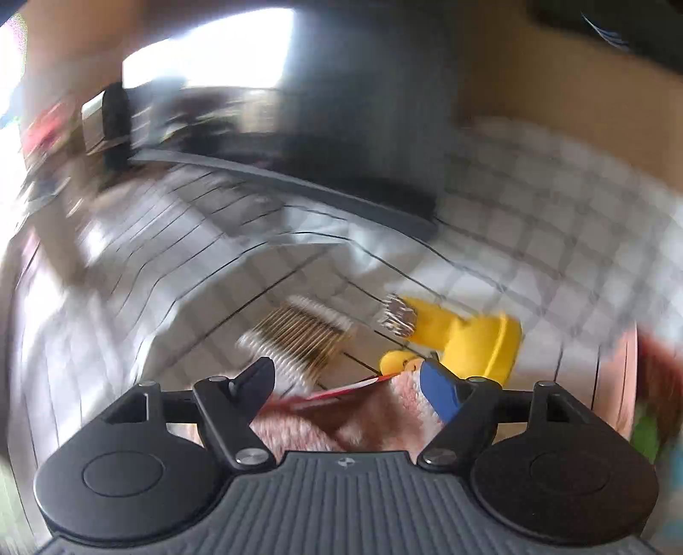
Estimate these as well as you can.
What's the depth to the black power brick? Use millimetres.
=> This photo doesn't show any black power brick.
